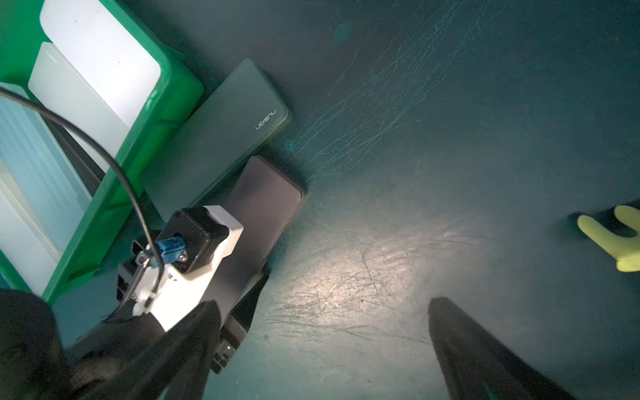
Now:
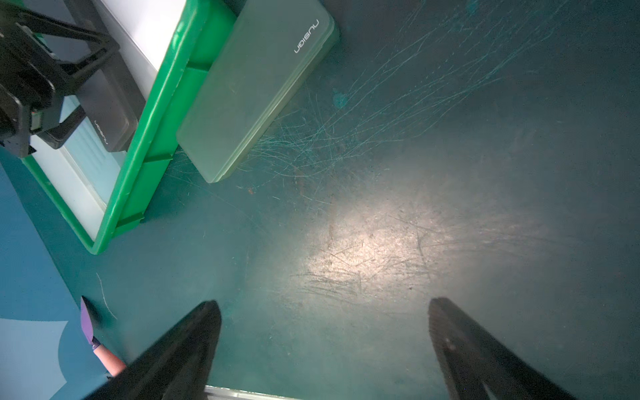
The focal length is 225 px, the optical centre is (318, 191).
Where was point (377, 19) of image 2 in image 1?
[312, 87]
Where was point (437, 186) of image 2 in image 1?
[370, 207]
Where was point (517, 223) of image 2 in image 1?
[431, 230]
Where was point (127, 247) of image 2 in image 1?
[74, 306]
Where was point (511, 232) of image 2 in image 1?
[428, 238]
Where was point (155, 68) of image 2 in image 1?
[127, 126]
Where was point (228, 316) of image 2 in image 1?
hidden
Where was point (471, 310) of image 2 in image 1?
[412, 312]
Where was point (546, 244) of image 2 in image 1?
[453, 244]
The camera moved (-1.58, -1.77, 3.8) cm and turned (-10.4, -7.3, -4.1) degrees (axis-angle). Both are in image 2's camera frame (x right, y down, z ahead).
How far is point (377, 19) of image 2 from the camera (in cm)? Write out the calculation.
Same point in image 1: (312, 87)
Lens distortion: small, but non-square pixels can throw off triangulation
Estimated depth ≈ 17.6 cm
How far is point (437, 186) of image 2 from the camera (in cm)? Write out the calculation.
Same point in image 1: (370, 207)
Lens distortion: small
Corrected for the turn = (370, 207) rotated by (10.4, 7.3, 4.1) degrees = (402, 171)
Disparity in x = 402 - 437 = -35 px
Pixels from centre = 402 - 318 = 84 px
Depth = (focal length · move right - pixels from centre · move ahead) / disparity = (225 · (-1.58) - 84 · 3.8) / (-35) = (-355.5 - 319.2) / (-35) = -674.7 / (-35) = 19.3 cm
